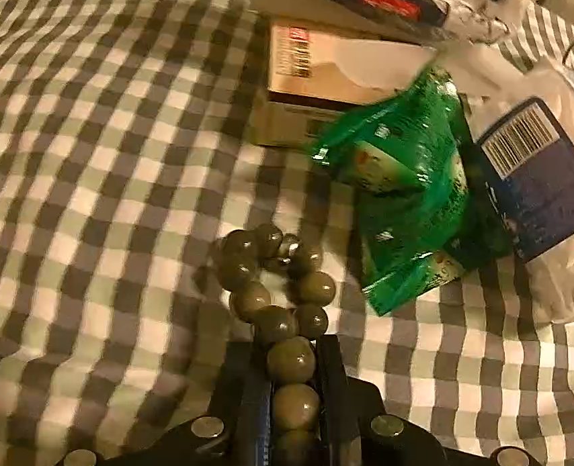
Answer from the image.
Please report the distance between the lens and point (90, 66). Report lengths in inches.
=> 7.0
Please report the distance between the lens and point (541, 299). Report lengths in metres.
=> 0.144
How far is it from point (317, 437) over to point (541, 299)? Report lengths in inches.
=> 4.4
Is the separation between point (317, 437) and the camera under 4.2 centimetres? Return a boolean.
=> false
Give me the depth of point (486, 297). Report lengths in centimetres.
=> 15.0
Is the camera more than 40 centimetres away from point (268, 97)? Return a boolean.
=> false
